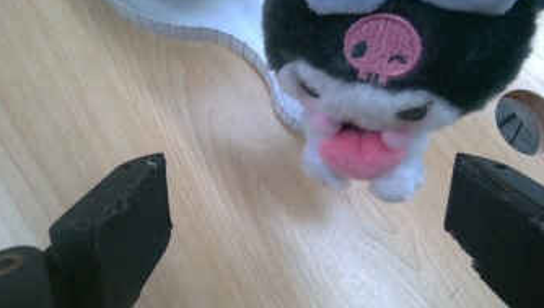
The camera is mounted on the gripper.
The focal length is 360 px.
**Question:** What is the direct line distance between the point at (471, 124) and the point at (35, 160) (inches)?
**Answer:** 11.0 inches

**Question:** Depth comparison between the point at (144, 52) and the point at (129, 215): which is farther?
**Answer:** the point at (144, 52)

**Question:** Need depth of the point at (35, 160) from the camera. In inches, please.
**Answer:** 8.3 inches

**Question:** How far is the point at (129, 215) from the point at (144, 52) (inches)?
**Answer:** 7.2 inches

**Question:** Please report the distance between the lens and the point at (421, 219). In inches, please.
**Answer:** 8.7 inches

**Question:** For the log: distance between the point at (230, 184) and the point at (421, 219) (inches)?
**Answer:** 4.8 inches

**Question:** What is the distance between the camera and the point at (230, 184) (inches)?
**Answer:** 8.5 inches

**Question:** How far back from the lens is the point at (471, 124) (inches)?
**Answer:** 9.5 inches

